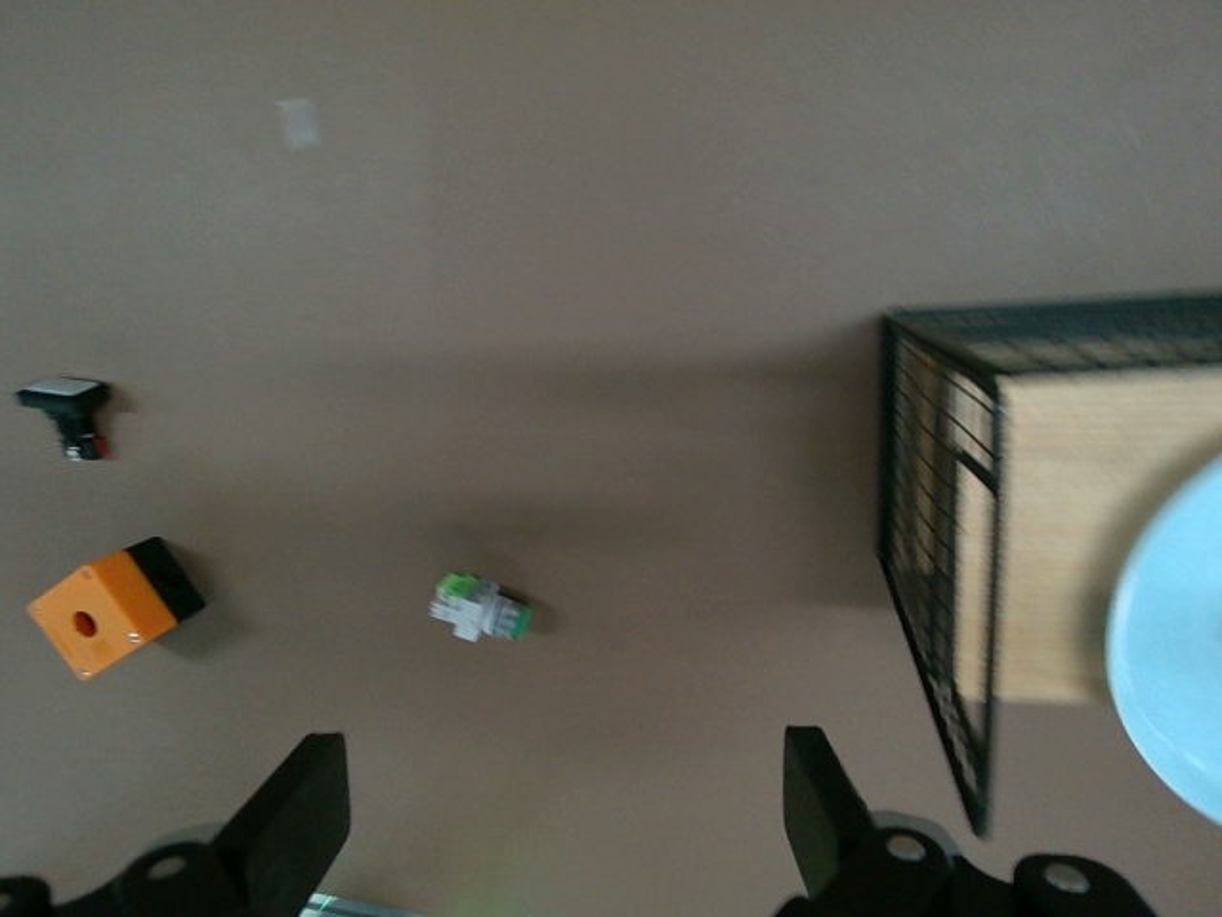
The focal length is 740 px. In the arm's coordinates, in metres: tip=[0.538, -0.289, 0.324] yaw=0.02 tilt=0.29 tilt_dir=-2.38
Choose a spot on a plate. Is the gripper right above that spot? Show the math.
Plate: pixel (1165, 625)
Spot straight below the gripper: (713, 421)
Gap right in the picture ≈ 0.197 m
Gap up in the picture ≈ -0.041 m
Picture right, in the arm's axes = (cos(yaw), sin(yaw)) = (cos(0.02), sin(0.02)) = (1.000, 0.020)
Picture up, in the arm's axes = (-sin(yaw), cos(yaw)) = (-0.020, 1.000)
Move = gap right · picture right + gap up · picture up = 0.197 · (1.000, 0.020) + (-0.041) · (-0.020, 1.000) = (0.198, -0.037) m
New position = tip + move = (0.538, -0.289) + (0.198, -0.037) = (0.736, -0.326) m
Distance to move = √(0.198² + (-0.037)²) = 0.201 m
Lined up (within 0.02 m)? 0.201 ≥ 0.02, so no
